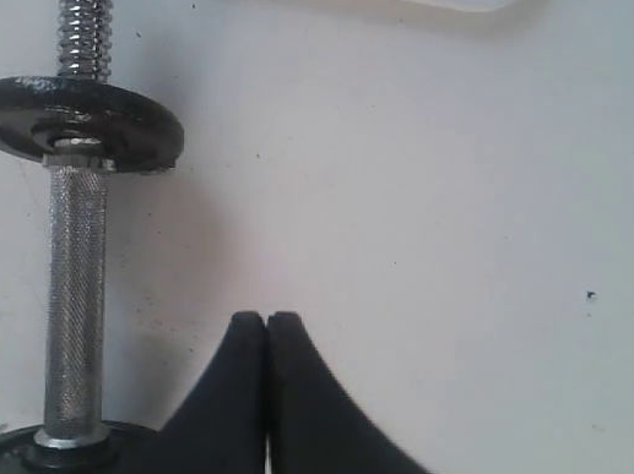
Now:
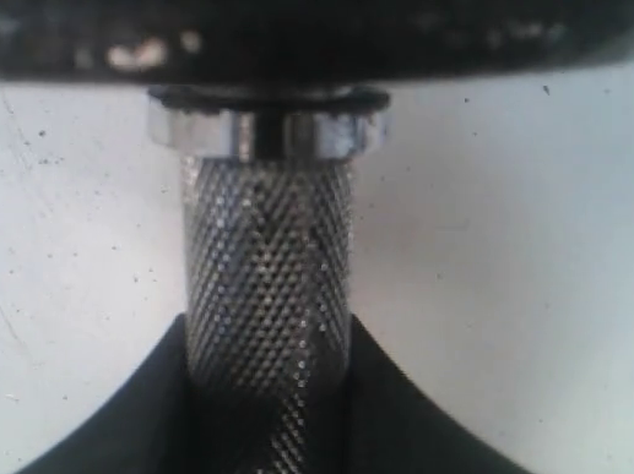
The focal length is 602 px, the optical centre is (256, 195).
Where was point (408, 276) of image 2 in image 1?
[217, 244]
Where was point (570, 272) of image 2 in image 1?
[288, 228]
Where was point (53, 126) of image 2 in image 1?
[45, 203]
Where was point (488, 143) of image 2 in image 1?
[238, 177]
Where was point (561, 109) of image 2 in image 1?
[264, 157]
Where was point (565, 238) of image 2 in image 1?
[281, 213]
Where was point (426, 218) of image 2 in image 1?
[219, 215]
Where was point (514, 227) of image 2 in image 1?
[258, 212]
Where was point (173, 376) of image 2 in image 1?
on the gripper
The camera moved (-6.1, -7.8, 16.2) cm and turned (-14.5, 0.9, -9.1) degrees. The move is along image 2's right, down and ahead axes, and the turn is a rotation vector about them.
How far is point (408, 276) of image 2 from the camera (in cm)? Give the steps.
Same point in image 1: (217, 244)
Lens distortion: small
With the camera's turn undone = (217, 244) rotated by (14.5, -0.9, 9.1) degrees = (212, 83)
Disparity in x = 212 - 408 = -196 px
Pixels from centre = 212 - 256 = -44 px
Depth = (focal length * move right - pixels from centre * move ahead) / disparity = (602 * (-6.1) - (-44) * 16.2) / (-196) = (-3672.2 - (-712.8)) / (-196) = -2959.4 / (-196) = 15.1 cm
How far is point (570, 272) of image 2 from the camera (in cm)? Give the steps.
Same point in image 1: (288, 228)
Lens distortion: small
With the camera's turn undone = (288, 228) rotated by (14.5, -0.9, 9.1) degrees = (286, 79)
Disparity in x = 286 - 570 = -284 px
Pixels from centre = 286 - 256 = 30 px
Depth = (focal length * move right - pixels from centre * move ahead) / disparity = (602 * (-6.1) - 30 * 16.2) / (-284) = (-3672.2 - 486) / (-284) = -4158.2 / (-284) = 14.6 cm
